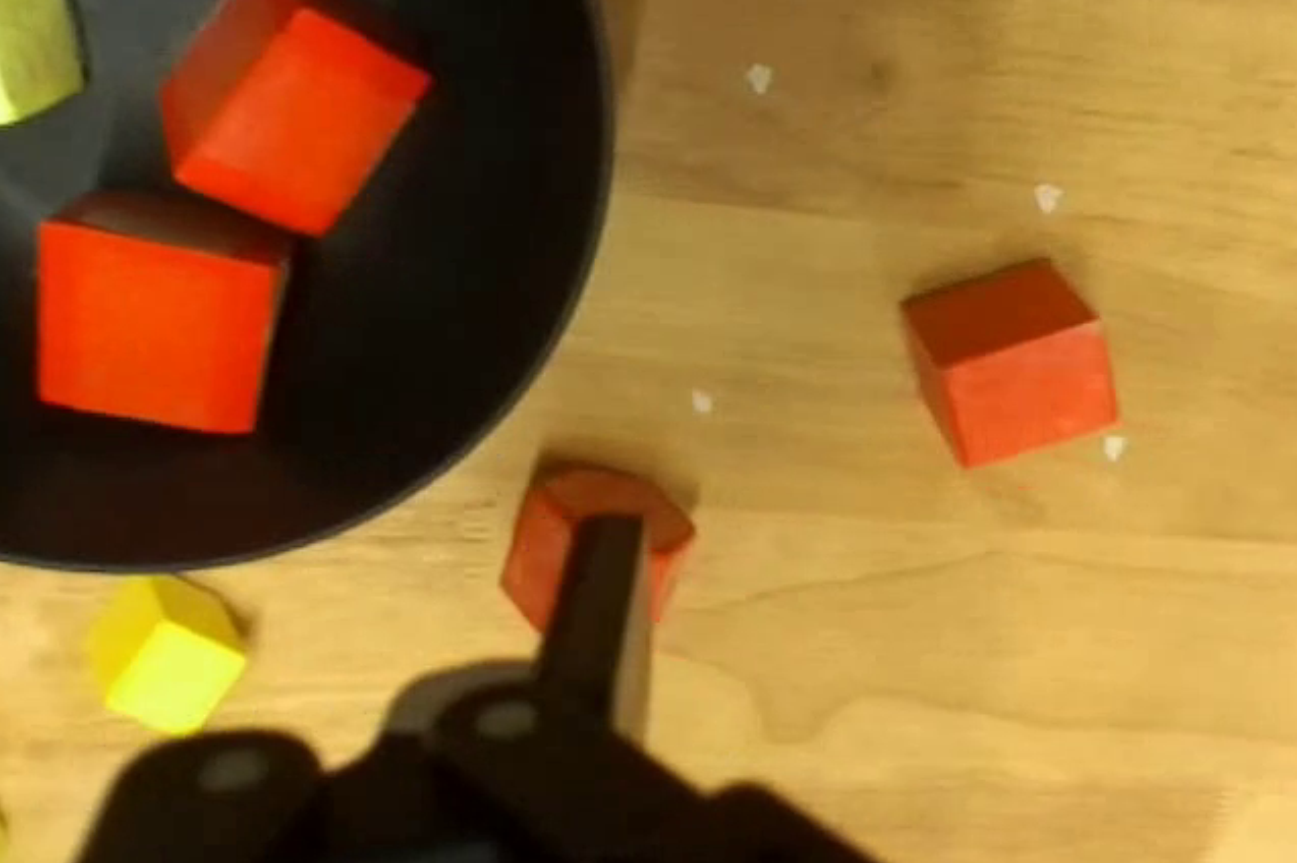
<question>Cropping in from just one edge, from which edge, bottom or top, would the red many-sided block at pixel (161, 267) survive longer than the yellow five-sided block at pixel (170, 654)?
[1] bottom
[2] top</question>
<answer>1</answer>
<question>Pulling a blind down over this picture from the top, which disappears first: the yellow five-sided block at pixel (170, 654) or the red many-sided block at pixel (161, 267)?
[1] the yellow five-sided block
[2] the red many-sided block</question>
<answer>2</answer>
